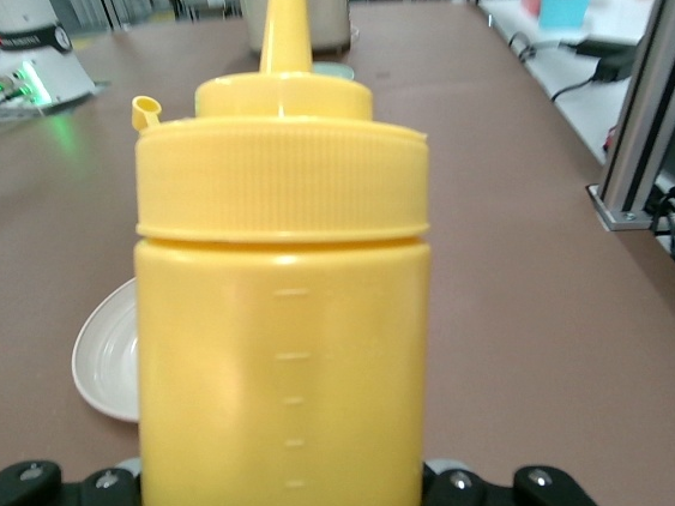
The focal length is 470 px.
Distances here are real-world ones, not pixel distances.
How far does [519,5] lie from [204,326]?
5.239 ft

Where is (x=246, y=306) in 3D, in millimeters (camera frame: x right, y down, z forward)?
(-15, 9, 74)

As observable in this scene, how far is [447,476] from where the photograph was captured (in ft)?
0.361

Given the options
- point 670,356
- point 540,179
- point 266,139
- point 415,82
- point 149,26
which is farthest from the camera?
point 149,26

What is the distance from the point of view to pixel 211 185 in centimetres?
7.6

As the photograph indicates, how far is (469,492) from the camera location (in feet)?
0.340

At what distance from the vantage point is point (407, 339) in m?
0.086

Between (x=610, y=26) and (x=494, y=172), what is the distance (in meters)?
0.818

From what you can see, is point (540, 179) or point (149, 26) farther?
point (149, 26)

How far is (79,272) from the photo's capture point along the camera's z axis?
20.79 inches

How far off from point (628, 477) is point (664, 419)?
0.198 ft

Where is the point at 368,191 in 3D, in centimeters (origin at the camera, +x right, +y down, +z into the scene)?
(0.5, -1.1, 8.0)

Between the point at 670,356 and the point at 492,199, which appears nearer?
the point at 670,356

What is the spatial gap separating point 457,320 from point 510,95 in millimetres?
565

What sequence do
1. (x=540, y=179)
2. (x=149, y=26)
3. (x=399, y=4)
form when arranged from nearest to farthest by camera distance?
(x=540, y=179) < (x=399, y=4) < (x=149, y=26)

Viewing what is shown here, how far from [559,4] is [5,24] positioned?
124.4cm

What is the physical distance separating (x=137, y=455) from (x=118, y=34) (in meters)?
1.609

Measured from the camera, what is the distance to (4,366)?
425mm

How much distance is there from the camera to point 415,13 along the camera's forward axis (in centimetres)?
137.5

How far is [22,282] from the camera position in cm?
52.4

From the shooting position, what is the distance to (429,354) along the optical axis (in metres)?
0.393

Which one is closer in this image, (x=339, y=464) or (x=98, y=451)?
(x=339, y=464)

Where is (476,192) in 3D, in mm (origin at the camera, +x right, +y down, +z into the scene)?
(175, -76, 585)
